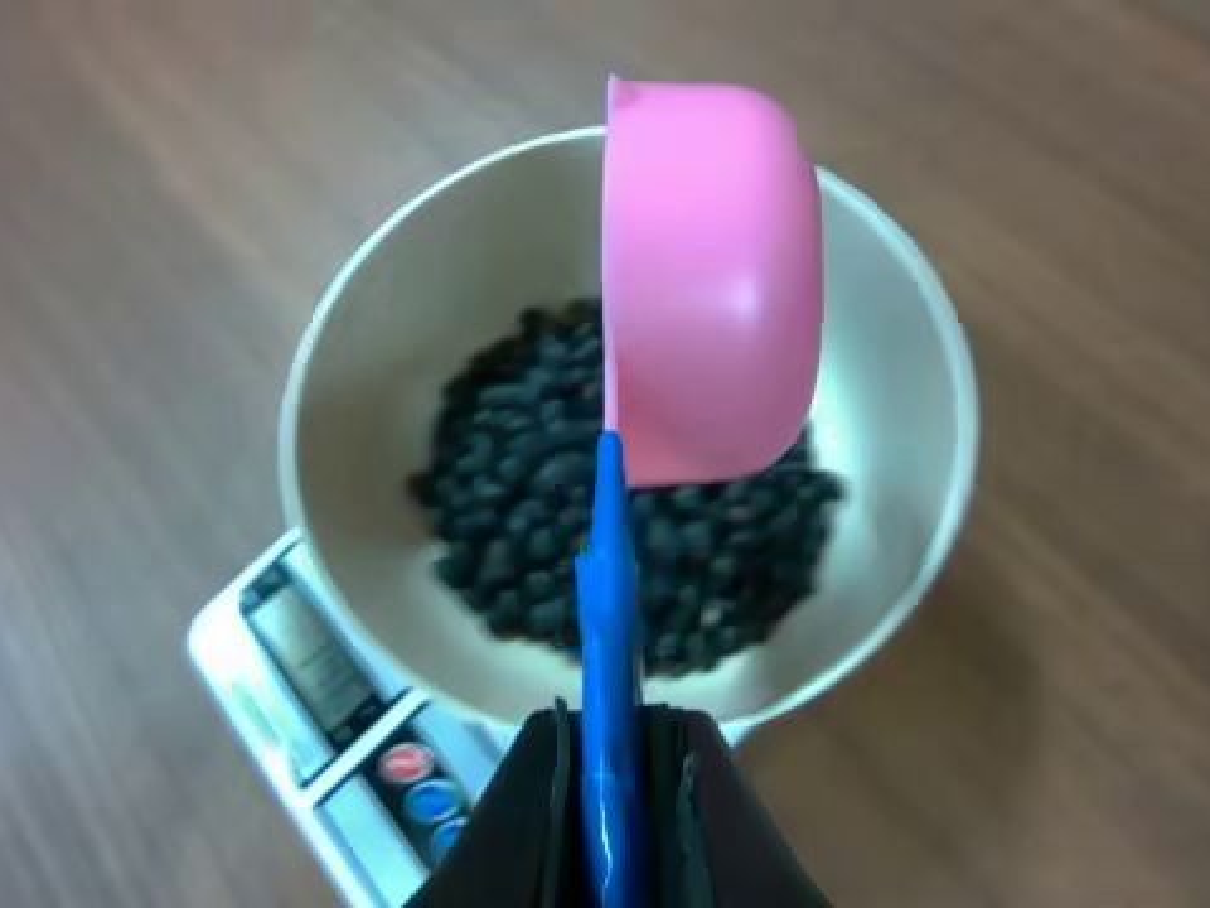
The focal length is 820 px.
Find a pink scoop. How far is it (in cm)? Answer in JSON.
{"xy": [712, 192], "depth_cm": 12.7}
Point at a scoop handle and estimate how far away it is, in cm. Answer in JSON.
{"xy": [603, 568], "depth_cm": 9.1}
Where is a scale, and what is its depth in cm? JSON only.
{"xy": [374, 765], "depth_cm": 25.3}
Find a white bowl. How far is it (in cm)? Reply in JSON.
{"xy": [487, 248], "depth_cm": 24.9}
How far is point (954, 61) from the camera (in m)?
0.365
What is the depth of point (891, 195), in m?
0.340
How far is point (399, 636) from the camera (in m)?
0.195
